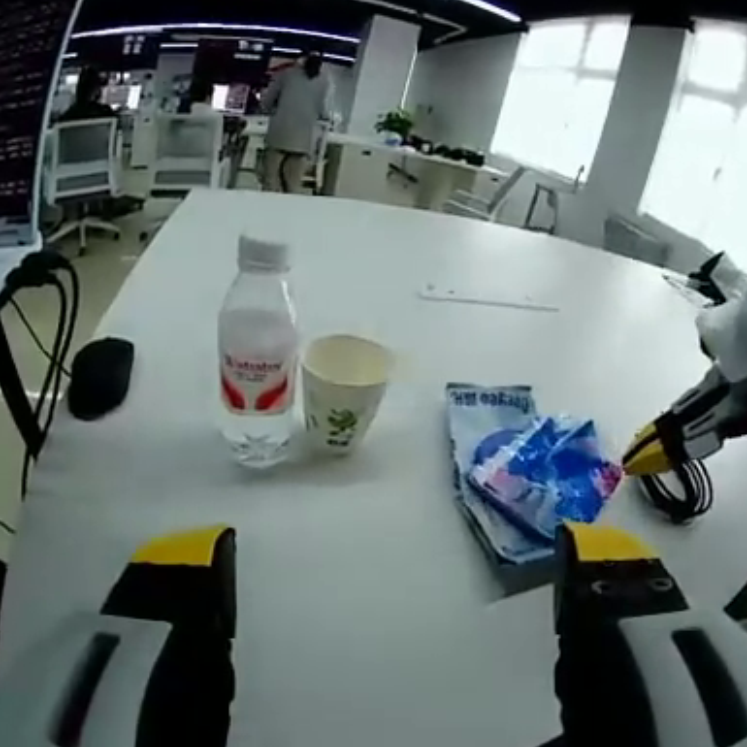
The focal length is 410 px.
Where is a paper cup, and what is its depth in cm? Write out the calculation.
Location: (348, 369)
Endpoints: (348, 336), (348, 451)
Size in the image = 451 - 336 = 115 px
True size ≈ 9.2 cm
Depth = focal length * true size / size in the image = 410 * 9.2 / 115 = 32.8 cm
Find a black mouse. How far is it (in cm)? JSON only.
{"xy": [101, 369], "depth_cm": 30.1}
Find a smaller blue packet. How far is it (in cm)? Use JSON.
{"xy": [550, 476], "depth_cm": 31.9}
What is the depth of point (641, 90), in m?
2.324
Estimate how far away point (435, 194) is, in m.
3.653
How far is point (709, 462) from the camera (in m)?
0.422
